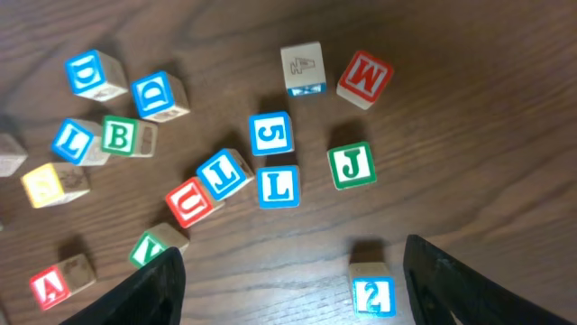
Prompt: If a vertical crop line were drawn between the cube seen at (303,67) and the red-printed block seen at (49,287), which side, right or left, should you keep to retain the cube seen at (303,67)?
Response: right

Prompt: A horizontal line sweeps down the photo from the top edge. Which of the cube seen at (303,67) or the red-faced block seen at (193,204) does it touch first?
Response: the cube

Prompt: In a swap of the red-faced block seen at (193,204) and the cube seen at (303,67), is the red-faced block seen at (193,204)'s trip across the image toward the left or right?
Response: right

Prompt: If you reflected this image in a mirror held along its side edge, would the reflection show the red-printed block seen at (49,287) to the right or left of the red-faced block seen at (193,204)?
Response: right

